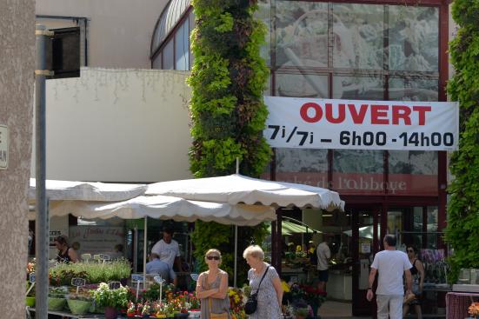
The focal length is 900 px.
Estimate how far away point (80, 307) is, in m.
11.789
